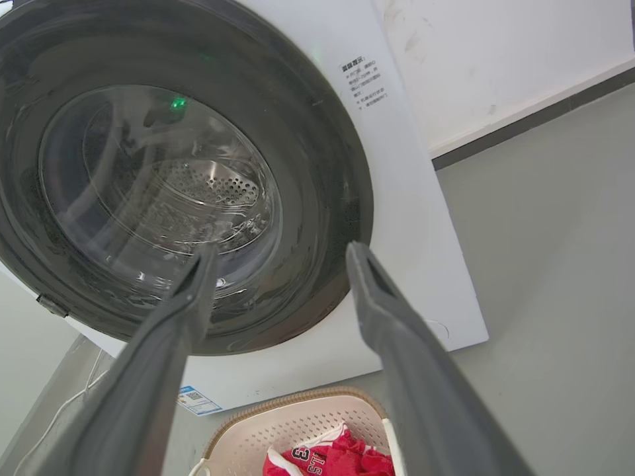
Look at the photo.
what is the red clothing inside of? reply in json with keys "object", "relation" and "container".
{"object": "red clothing", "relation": "in", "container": "light pink basket"}
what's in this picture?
a white front-loading washing machine with a dark round door, with a basket of red clothing in front of it and two gripper fingers reaching into view.
Which is at less depth: the basket at pixel (292, 422) or point (384, 208)? Tell me briefly.
point (384, 208)
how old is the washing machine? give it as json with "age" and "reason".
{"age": null, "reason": "can't tell the machine's age from a photo"}
I'd like to know the distance between point (29, 84) and the basket at pixel (292, 422). [centimeters] Tell me briefly.
Looks like 57.3 centimeters.
